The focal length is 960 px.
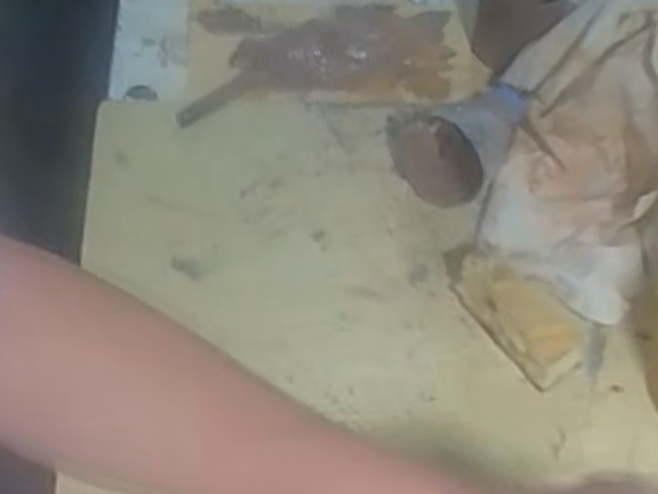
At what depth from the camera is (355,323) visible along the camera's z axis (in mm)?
615

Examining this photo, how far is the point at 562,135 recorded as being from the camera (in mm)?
666

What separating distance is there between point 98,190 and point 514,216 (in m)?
0.281

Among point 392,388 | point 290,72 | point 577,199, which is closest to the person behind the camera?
point 392,388

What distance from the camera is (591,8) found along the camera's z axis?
0.661m

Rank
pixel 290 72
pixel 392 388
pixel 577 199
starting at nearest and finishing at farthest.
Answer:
pixel 392 388 → pixel 577 199 → pixel 290 72

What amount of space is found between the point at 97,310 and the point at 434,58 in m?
0.435

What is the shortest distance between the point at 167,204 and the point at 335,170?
0.119 m

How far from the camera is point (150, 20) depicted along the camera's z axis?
744 millimetres

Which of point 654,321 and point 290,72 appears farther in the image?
point 290,72

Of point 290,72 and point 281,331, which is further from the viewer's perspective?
point 290,72

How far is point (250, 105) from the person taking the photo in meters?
0.697

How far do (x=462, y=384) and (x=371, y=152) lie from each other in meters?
0.178

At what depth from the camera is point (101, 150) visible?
0.662m

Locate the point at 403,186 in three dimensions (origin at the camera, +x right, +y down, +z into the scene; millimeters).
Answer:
(52, -43, 663)

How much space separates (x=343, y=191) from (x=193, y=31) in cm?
19.5

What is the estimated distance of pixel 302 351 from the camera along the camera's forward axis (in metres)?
0.599

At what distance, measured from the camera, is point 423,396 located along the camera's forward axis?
0.588 m

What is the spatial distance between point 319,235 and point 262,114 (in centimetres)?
10.9

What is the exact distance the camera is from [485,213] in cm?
65.6

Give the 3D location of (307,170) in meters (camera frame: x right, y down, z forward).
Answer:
(-0.015, -0.054, 0.664)

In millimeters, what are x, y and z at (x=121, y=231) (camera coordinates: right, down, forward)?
(-135, -11, 622)
